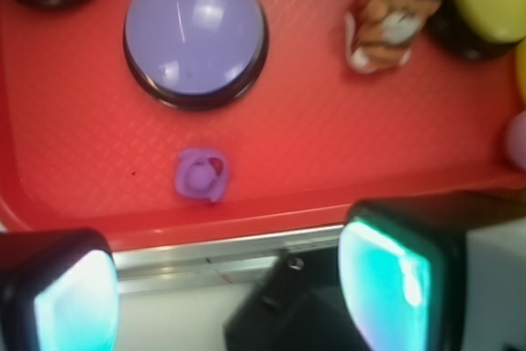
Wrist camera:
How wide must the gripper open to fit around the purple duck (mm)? 31 mm
